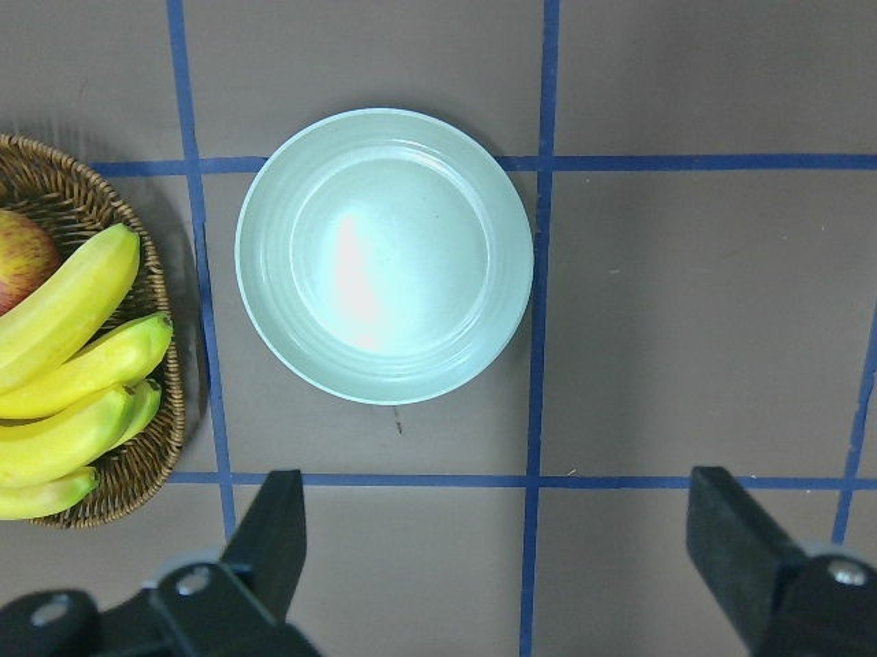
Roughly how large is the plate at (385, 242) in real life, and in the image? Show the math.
Physical size ~ 19.7 cm
Opposite edges: (235, 256), (532, 256)
Apparent size = 532 - 235 = 297 px
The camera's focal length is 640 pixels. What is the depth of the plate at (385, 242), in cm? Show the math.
Distance = focal length * physical size / apparent size = 640 * 19.7 / 297 = 42.5 cm
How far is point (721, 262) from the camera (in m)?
0.44
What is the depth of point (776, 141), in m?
0.42
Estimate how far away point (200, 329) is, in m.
0.47
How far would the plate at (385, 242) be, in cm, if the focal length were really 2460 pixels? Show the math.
Distance = focal length * physical size / apparent size = 2460 * 19.7 / 297 = 163.2 cm
